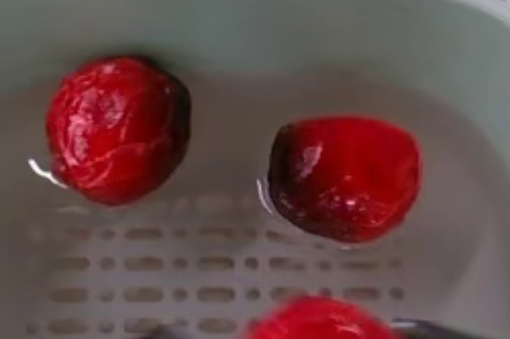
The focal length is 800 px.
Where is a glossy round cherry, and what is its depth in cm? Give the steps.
Position in the image: (121, 111)
Opposite edges: (119, 58), (119, 205)
Span in the image = 205 − 58 = 147 px
Physical span ≈ 2.8 cm
Depth = focal length × physical span / span in the image = 800 × 2.8 / 147 = 15.2 cm
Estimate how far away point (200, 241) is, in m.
0.18
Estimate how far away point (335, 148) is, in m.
0.15
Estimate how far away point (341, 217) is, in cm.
15.7
